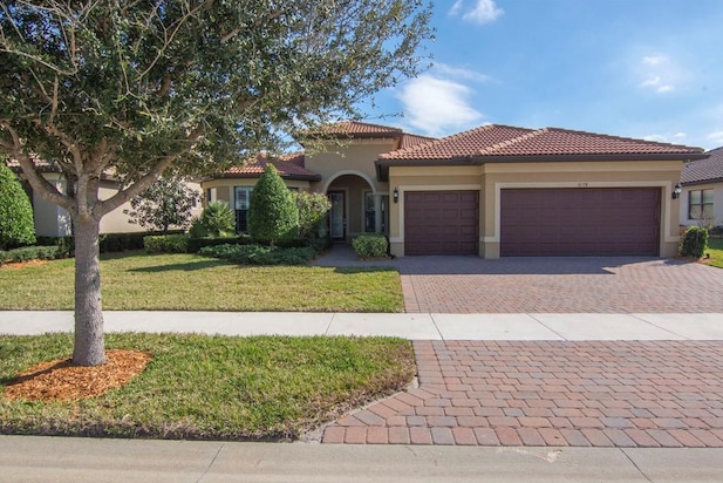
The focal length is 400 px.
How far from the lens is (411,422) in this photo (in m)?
3.40

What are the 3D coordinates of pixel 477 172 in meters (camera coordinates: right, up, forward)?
(4.13, 2.44, 14.20)

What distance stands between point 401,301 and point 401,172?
7517 mm

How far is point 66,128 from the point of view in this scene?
353cm

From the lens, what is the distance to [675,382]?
410cm

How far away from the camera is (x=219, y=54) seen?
3673mm

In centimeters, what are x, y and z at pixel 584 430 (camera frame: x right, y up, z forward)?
(183, -155, 325)

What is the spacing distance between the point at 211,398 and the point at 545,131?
15709 millimetres

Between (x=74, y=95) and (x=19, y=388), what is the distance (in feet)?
9.47

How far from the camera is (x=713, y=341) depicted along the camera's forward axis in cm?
537

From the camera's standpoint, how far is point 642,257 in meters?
13.5

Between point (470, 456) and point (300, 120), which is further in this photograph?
point (300, 120)

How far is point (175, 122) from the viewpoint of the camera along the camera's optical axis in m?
3.50

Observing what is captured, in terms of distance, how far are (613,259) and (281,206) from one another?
1136cm

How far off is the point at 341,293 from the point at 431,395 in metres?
4.58

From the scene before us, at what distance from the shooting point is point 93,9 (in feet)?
10.5

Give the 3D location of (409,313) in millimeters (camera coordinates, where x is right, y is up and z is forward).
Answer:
(833, -1248, 6898)

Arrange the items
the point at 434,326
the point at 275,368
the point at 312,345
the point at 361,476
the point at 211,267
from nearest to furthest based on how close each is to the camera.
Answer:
1. the point at 361,476
2. the point at 275,368
3. the point at 312,345
4. the point at 434,326
5. the point at 211,267

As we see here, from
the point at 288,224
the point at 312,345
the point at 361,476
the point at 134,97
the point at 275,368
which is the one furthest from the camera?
the point at 288,224

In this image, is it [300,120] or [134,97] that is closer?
[134,97]

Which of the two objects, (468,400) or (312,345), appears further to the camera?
(312,345)

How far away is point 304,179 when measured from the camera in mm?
18559

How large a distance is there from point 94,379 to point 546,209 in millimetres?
13637
